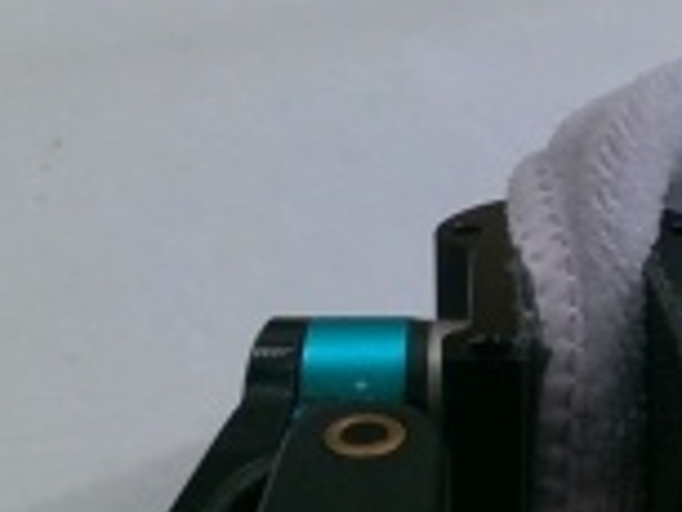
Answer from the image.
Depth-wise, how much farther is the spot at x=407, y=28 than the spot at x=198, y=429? 3.8 inches
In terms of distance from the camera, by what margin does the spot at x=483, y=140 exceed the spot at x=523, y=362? 7.0 inches
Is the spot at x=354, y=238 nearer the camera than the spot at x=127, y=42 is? yep
